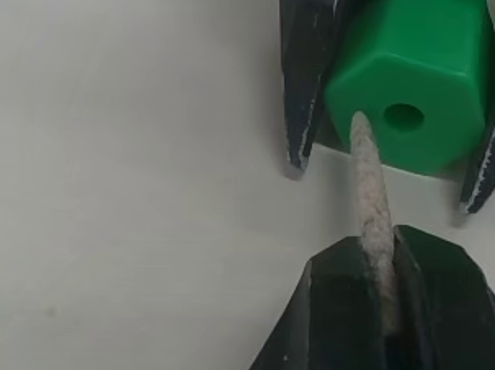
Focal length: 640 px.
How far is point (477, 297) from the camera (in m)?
0.072
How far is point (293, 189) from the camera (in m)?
0.128
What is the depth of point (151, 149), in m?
0.132
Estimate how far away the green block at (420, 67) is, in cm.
12.3
